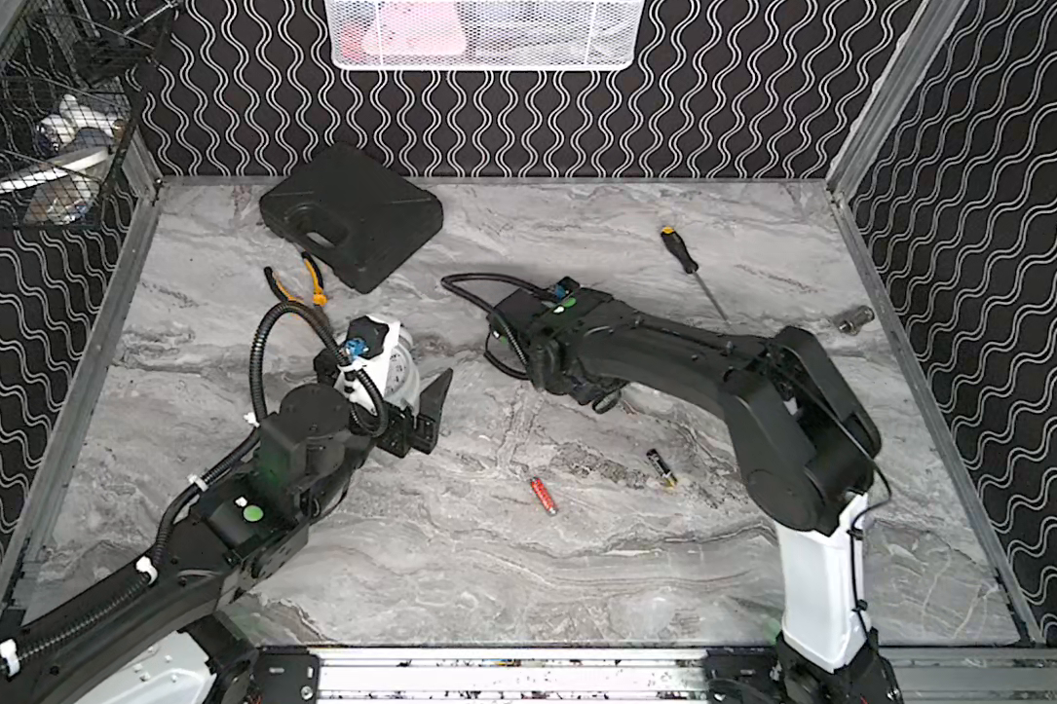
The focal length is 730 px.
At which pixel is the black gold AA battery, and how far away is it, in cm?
(668, 478), 90.1 cm
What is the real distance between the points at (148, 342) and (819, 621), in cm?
87.8
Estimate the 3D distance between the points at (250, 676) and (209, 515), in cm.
19.5
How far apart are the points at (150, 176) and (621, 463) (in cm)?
89.0
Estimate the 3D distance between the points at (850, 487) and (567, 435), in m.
0.44
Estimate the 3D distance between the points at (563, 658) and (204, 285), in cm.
71.1
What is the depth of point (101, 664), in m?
0.48
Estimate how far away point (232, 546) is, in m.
0.57
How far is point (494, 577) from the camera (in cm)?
83.8
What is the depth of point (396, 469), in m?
0.92
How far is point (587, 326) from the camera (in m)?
0.69
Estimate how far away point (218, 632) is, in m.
0.67
